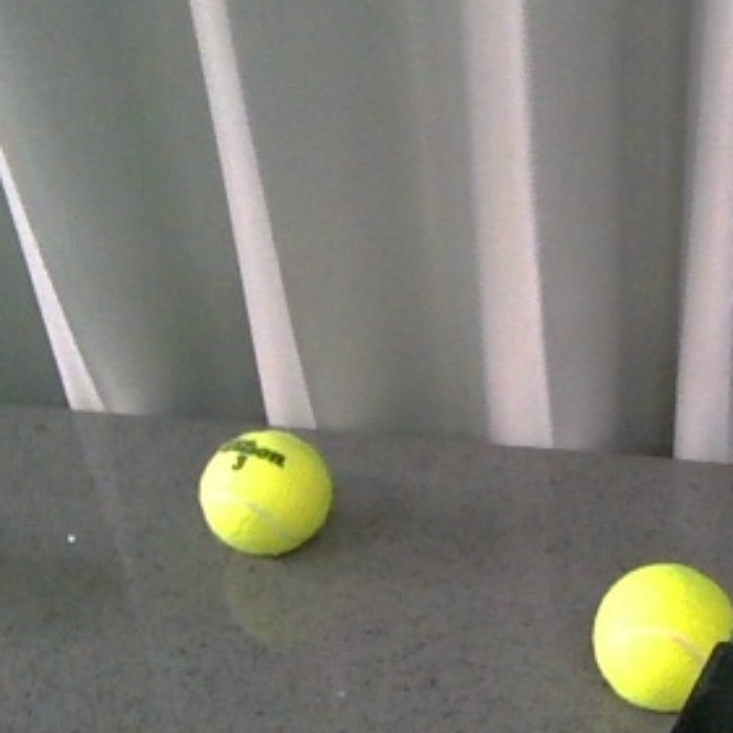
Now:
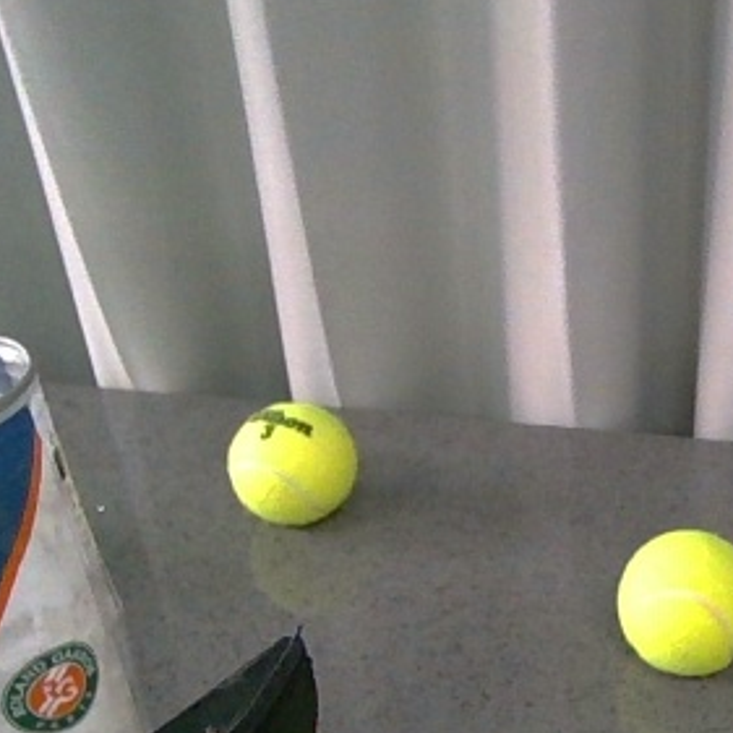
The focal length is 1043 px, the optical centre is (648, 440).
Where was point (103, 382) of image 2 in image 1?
[74, 404]
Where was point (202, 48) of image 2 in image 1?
[168, 64]
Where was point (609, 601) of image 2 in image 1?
[585, 633]
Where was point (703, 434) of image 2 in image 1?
[682, 454]
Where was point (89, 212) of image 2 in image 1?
[56, 232]
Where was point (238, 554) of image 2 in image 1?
[212, 585]
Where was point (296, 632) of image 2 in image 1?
[269, 668]
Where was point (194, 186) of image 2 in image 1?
[163, 203]
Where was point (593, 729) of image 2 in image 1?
out of view
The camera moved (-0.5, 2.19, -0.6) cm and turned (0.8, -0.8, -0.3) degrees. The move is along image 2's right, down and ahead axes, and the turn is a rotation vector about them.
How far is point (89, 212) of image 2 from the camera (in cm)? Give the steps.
Same point in image 1: (56, 232)
Lens distortion: small
Without the rotation = (56, 232) rotated by (-0.8, 0.8, 0.3) degrees = (78, 246)
Parallax in y = 246 - 212 = 34 px
Pixels from centre = 246 - 440 = -194 px
Depth = (focal length * move down - pixels from centre * move ahead) / parallax = (1043 * 2.19 - (-194) * (-0.6)) / 34 = (2284.17 - 116.4) / 34 = 2167.77 / 34 = 63.8 cm
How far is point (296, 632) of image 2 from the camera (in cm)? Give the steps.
Same point in image 1: (269, 668)
Lens distortion: small
Without the rotation = (269, 668) rotated by (-0.8, 0.8, 0.3) degrees = (283, 680)
Parallax in y = 680 - 632 = 48 px
Pixels from centre = 680 - 440 = 240 px
Depth = (focal length * move down - pixels from centre * move ahead) / parallax = (1043 * 2.19 - 240 * (-0.6)) / 48 = (2284.17 - (-144)) / 48 = 2428.17 / 48 = 50.6 cm
